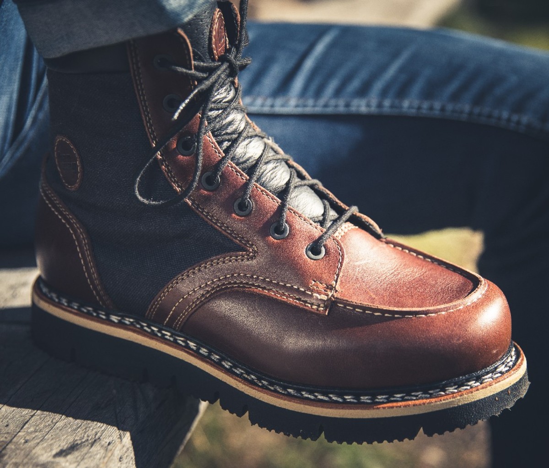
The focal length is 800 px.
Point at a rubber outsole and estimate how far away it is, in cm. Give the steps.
Location: (261, 402)
Edge pixels: (35, 341), (508, 406)
Apparent span = √((508 - 35)² + (406 - 341)²) = 477 px
Physical span ≈ 28.3 cm
Distance from the camera = focal length × physical span / apparent span = 800 × 28.3 / 477 = 47.5 cm
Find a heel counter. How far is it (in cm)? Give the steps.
Location: (66, 251)
Edge pixels: (40, 182), (90, 303)
Apparent span = √((90 - 40)² + (303 - 182)²) = 131 px
Physical span ≈ 8.2 cm
Distance from the camera = focal length × physical span / apparent span = 800 × 8.2 / 131 = 50.1 cm
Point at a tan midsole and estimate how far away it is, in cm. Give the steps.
Location: (282, 399)
Edge pixels: (35, 303), (513, 383)
Apparent span = √((513 - 35)² + (383 - 303)²) = 485 px
Physical span ≈ 28.0 cm
Distance from the camera = focal length × physical span / apparent span = 800 × 28.0 / 485 = 46.2 cm
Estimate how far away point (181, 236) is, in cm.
47.5
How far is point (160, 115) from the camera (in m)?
0.455
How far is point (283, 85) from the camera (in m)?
0.638
